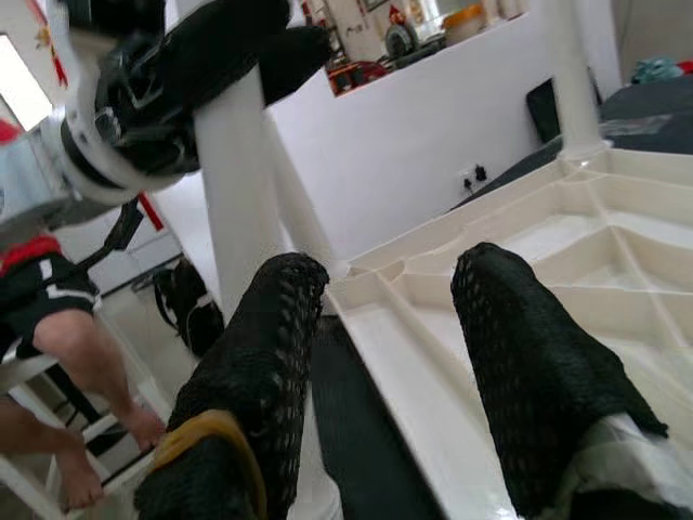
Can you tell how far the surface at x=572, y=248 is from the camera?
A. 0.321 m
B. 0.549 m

A.

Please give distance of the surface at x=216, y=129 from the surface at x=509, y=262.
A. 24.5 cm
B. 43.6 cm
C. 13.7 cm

C.

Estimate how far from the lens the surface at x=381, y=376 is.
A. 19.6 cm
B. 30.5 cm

B.

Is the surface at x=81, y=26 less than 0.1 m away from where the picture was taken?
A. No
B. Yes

A.

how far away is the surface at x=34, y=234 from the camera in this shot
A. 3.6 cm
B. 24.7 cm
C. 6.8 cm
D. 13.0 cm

B.

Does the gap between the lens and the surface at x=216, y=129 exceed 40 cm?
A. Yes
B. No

B.

